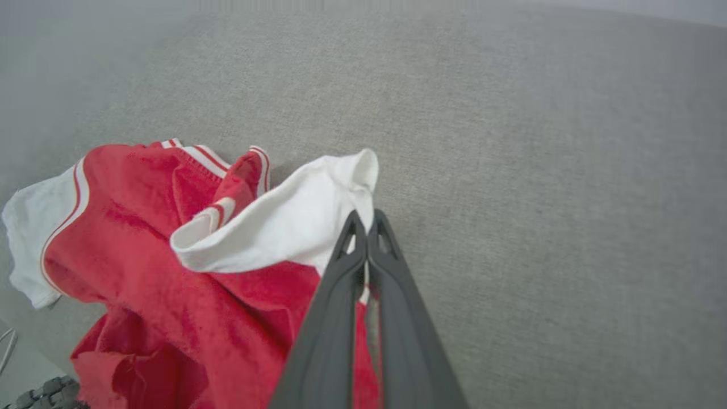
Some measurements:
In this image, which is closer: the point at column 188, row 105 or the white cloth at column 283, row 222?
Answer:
Going with the white cloth at column 283, row 222.
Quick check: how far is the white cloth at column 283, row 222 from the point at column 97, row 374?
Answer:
roughly 0.143m
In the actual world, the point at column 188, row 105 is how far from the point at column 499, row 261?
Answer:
Looks like 0.319m.
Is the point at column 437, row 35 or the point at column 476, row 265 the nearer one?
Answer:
The point at column 476, row 265 is nearer the lens.
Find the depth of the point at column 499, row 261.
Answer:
Roughly 0.182m from the viewpoint.
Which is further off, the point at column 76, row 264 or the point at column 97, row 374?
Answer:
The point at column 76, row 264, I'd say.
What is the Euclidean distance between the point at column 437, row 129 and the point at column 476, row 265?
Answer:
roughly 0.111m
